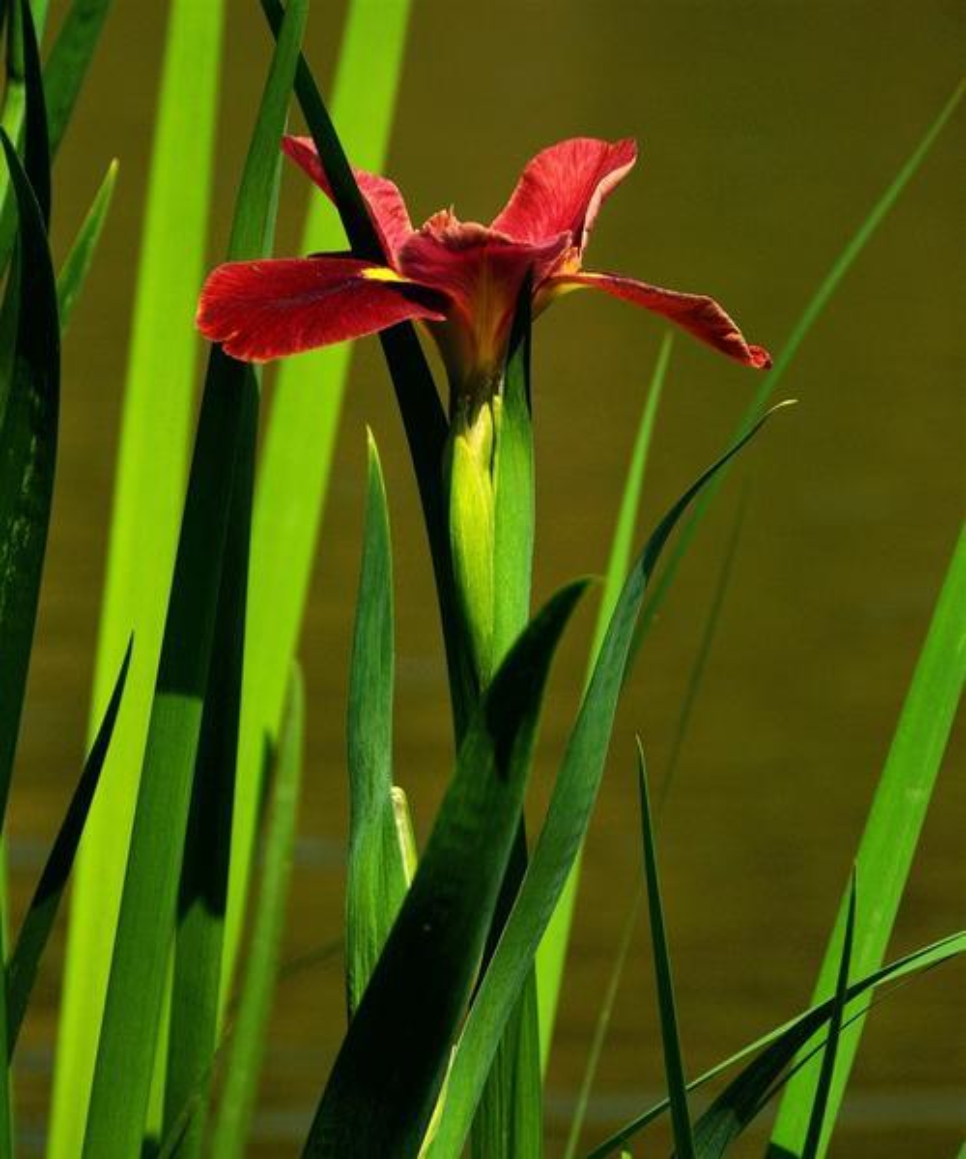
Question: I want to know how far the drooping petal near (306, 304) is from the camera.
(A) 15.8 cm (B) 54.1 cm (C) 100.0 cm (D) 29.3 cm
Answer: (B) 54.1 cm

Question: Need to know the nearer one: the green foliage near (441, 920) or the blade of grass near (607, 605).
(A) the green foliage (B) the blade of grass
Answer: (A) the green foliage

